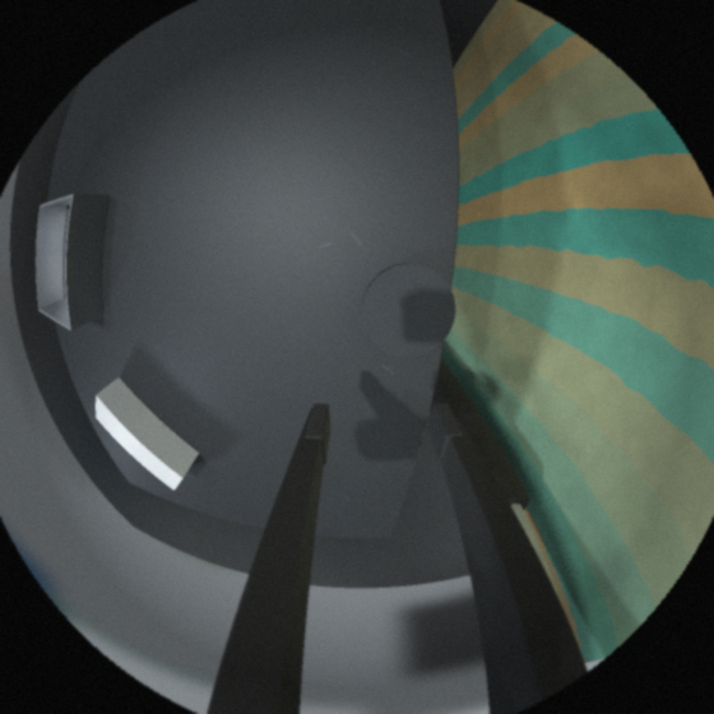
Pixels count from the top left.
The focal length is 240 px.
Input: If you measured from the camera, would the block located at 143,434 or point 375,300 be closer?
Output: Point 375,300
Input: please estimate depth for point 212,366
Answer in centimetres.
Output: 17.4 centimetres
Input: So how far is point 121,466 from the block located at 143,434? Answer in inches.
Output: 10.2 inches
